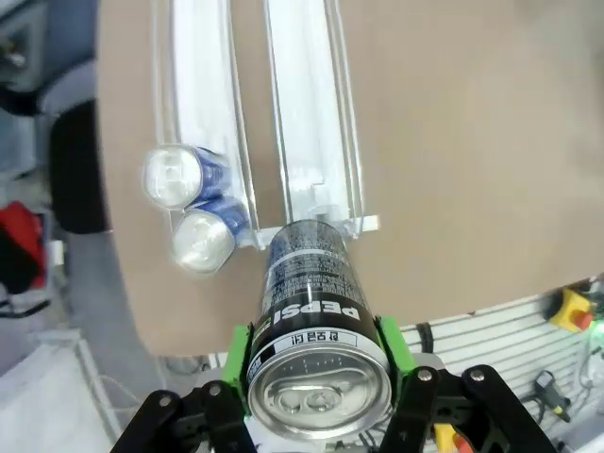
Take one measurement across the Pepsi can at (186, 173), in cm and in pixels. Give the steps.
Actual size ~ 4.6 cm
Opposite edges: (186, 145), (186, 206)
Size in pixels = 206 - 145 = 61 px
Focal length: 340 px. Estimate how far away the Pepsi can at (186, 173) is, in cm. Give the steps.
Depth = focal length * actual size / size in pixels = 340 * 4.6 / 61 = 25.6 cm
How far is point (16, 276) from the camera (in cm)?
104.8
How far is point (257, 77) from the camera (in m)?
0.36
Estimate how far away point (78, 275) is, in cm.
131.5
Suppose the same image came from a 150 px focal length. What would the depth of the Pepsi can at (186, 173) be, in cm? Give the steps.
Depth = focal length * actual size / size in pixels = 150 * 4.6 / 61 = 11.3 cm
